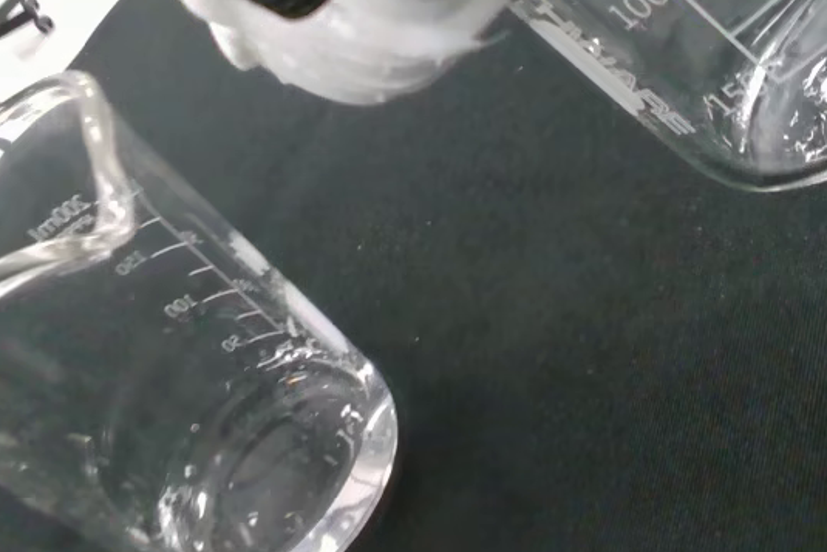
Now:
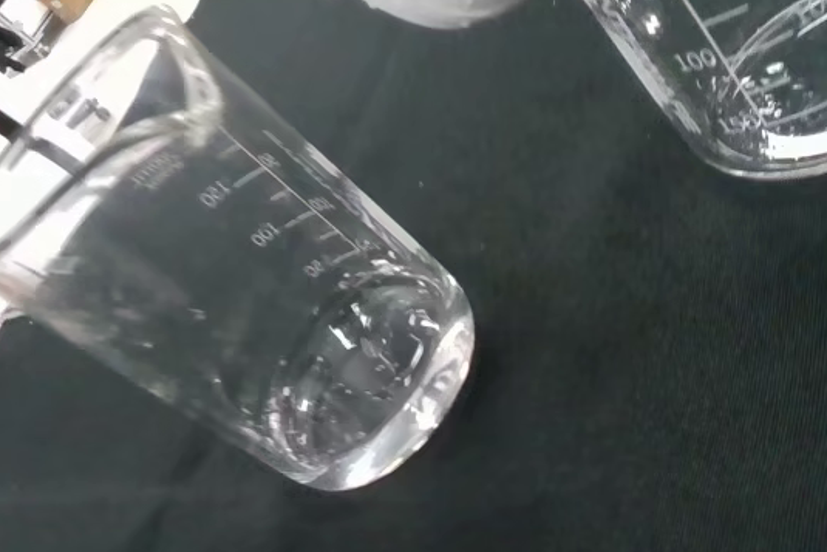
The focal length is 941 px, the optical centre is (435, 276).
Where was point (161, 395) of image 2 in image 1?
[36, 503]
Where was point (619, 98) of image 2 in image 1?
[578, 196]
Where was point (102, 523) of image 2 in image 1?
out of view
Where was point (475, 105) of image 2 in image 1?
[425, 167]
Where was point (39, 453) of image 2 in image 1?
out of view
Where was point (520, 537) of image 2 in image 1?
out of view
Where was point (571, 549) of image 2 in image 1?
out of view
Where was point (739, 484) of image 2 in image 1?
out of view
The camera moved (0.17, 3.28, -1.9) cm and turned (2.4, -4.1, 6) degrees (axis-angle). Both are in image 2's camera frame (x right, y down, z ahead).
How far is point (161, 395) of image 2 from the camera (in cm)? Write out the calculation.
Match in image 1: (36, 503)
Lens distortion: small
With the camera's turn undone = (36, 503) rotated by (-2.4, 4.1, -6) degrees = (136, 575)
Disparity in y = 575 − 395 = 180 px
Pixels from centre = 575 − 276 = 299 px
Depth = (focal length × move down − pixels from centre × move ahead) ÷ disparity = (941 × 3.28 − 299 × (-1.9)) ÷ 180 = (3086.48 − (-568.1)) ÷ 180 = 3654.58 ÷ 180 = 20.3 cm
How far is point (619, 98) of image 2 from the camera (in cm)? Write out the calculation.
Match in image 1: (578, 196)
Lens distortion: small
With the camera's turn undone = (578, 196) rotated by (-2.4, 4.1, -6) degrees = (640, 217)
Disparity in y = 217 − 98 = 119 px
Pixels from centre = 217 − 276 = -59 px
Depth = (focal length × move down − pixels from centre × move ahead) ÷ disparity = (941 × 3.28 − (-59) × (-1.9)) ÷ 119 = (3086.48 − 112.1) ÷ 119 = 2974.38 ÷ 119 = 25.0 cm
